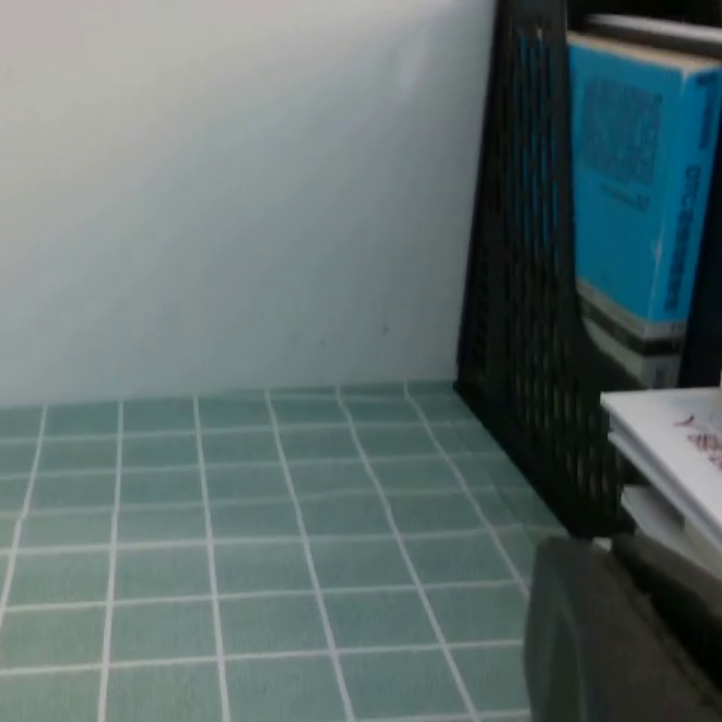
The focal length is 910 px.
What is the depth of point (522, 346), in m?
0.54
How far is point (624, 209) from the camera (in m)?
0.41
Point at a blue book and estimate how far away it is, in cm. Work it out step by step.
Position in the image: (629, 196)
Edge pixels: (605, 352), (649, 48)
Span in pixels = sqrt((649 - 605)**2 + (352 - 48)**2) = 307 px
Real span ~ 13.7 cm
Depth = focal length * real span / span in pixels = 910 * 13.7 / 307 = 40.6 cm
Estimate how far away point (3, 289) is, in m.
0.60
